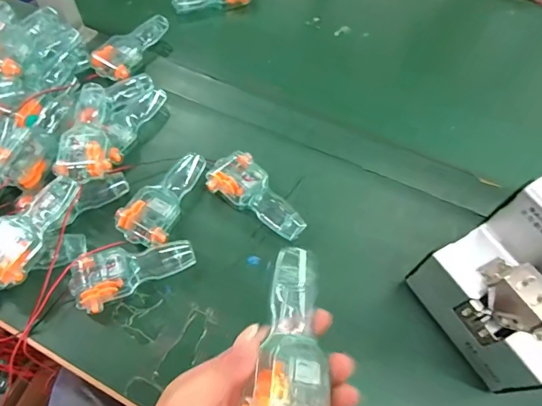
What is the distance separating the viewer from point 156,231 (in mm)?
420

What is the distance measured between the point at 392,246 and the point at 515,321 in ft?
0.470

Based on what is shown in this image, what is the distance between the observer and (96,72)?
1.766 ft

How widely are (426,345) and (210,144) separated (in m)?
0.343

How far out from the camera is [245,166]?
476 mm

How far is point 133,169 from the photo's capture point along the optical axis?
18.48 inches

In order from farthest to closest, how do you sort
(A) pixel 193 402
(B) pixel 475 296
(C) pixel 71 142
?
(C) pixel 71 142
(B) pixel 475 296
(A) pixel 193 402

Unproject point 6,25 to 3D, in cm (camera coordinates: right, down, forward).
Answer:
(-32.8, -21.9, 48.8)

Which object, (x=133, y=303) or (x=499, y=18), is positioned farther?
(x=499, y=18)

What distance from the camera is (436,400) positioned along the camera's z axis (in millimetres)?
380

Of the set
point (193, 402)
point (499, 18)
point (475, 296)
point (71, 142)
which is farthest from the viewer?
point (499, 18)

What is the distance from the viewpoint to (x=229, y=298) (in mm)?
410

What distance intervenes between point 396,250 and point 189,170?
24.8cm

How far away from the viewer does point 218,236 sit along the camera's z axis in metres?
0.449

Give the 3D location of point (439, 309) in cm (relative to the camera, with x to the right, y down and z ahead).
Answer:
(16.0, 10.3, 40.3)

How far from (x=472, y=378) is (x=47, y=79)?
561 mm

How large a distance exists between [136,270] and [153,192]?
0.306 feet

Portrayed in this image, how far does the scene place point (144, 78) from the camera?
0.529 meters

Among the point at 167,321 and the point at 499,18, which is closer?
the point at 167,321

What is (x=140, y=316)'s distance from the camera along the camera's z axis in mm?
394

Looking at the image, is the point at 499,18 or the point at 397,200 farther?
the point at 499,18

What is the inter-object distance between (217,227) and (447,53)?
1.038 metres

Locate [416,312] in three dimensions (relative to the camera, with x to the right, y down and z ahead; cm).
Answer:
(14.4, 11.1, 41.7)
